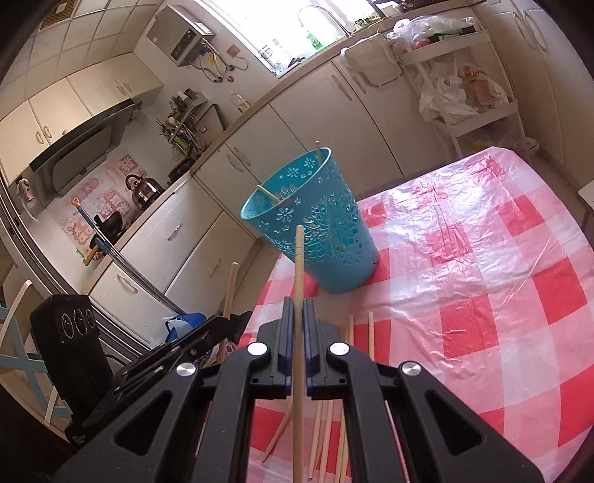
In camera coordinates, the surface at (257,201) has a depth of 12 in.
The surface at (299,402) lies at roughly 4 in from the camera.
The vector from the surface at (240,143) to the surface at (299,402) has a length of 50 in.
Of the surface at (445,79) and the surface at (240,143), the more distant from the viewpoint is the surface at (240,143).
